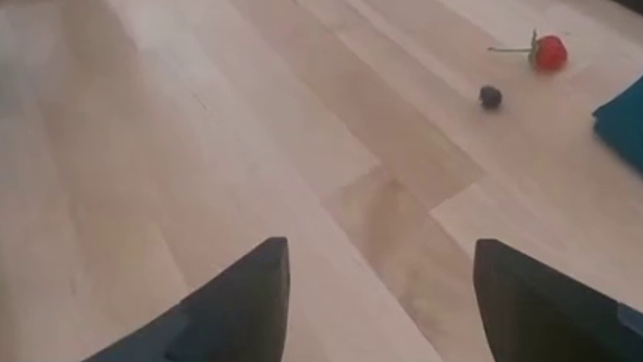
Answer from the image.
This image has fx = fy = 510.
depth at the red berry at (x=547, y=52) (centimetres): 36
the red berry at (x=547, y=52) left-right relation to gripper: right
